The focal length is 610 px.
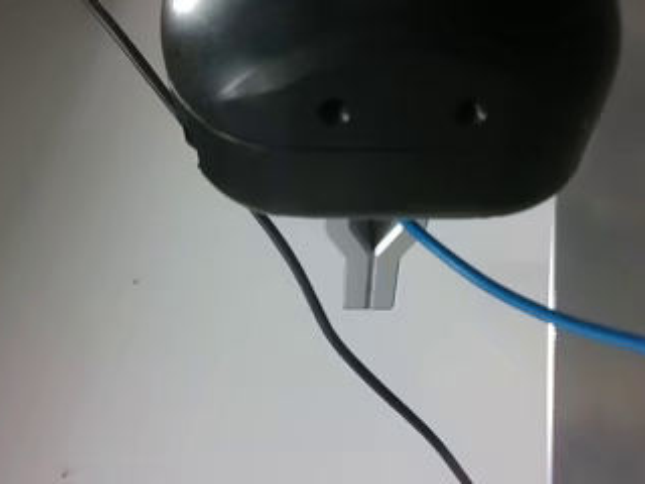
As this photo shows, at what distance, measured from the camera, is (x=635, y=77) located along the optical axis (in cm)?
30.6

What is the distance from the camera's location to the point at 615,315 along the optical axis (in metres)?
0.247

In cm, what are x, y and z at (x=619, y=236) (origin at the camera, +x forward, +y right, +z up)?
(26.5, 12.8, 0.2)

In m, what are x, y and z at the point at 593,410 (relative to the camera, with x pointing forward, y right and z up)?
(0.231, 0.103, -0.064)

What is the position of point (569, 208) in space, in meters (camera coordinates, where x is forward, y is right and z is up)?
(0.281, 0.113, 0.015)

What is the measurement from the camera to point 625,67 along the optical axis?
311mm

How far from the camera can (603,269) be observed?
0.851 ft

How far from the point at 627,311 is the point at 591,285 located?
0.018m

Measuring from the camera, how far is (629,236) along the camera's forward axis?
0.863 ft

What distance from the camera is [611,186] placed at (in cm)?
27.9

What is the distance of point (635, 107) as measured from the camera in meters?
0.297

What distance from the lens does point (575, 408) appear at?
0.234 meters

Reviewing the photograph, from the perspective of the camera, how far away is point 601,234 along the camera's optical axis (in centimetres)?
26.8

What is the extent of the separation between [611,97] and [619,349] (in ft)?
0.437
